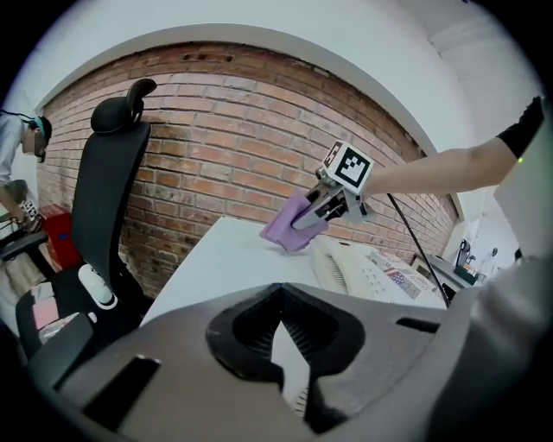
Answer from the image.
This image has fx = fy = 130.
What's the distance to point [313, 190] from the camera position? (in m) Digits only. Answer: 0.296
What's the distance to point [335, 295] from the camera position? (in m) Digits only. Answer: 0.076
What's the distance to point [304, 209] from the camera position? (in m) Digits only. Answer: 0.266
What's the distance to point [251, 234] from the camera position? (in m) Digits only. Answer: 0.407
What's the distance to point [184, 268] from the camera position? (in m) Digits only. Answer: 0.194
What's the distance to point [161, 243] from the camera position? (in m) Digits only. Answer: 0.471
